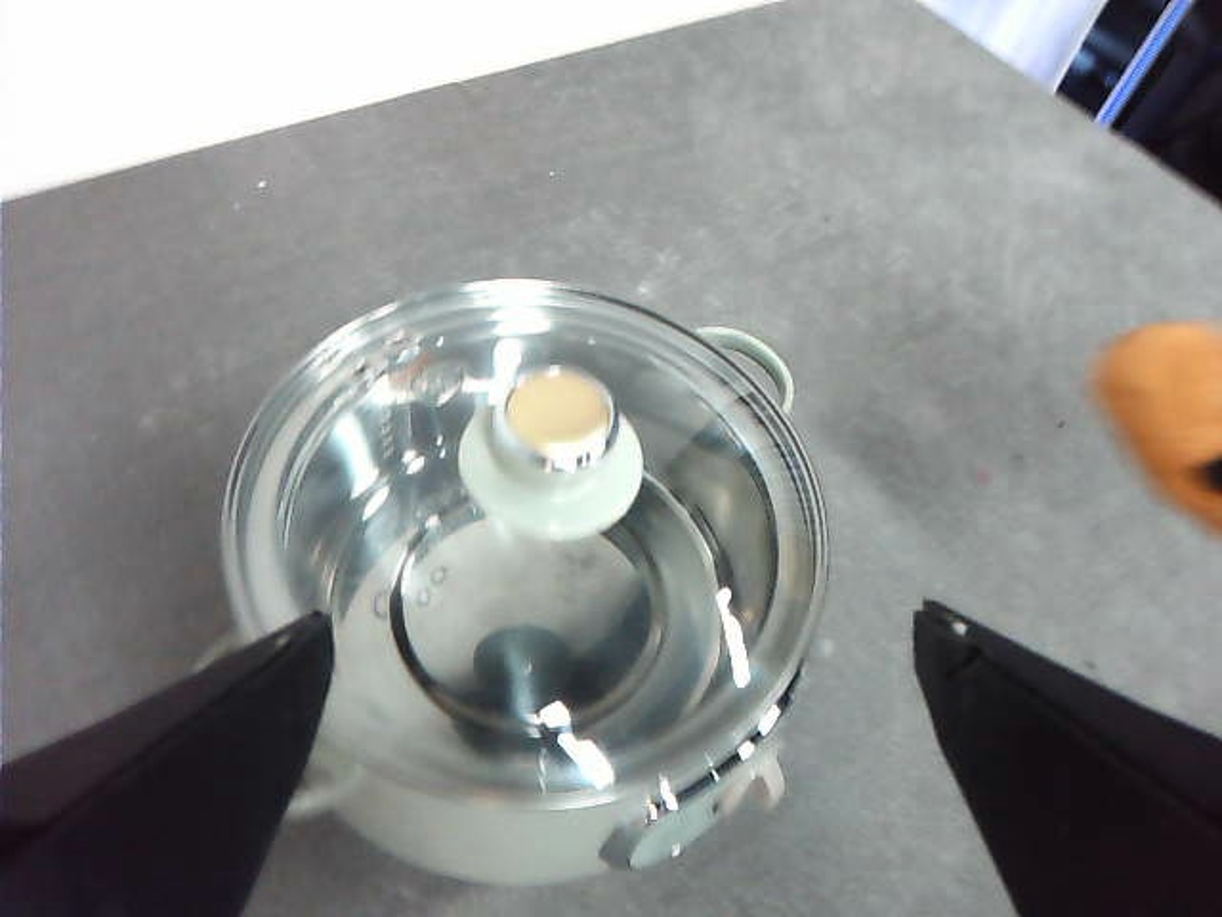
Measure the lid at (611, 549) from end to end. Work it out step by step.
Real size ≈ 23.8 cm
Edges: (226, 509), (823, 572)
Size in the image = √((823 − 226)² + (572 − 509)²) = 600 px
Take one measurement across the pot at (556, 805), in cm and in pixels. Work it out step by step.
Real size ≈ 23.1 cm
Edges: (226, 582), (825, 582)
Size in the image = 825 − 226 = 599 px
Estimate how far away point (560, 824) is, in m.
0.30
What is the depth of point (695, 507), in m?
0.46
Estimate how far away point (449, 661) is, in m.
0.43
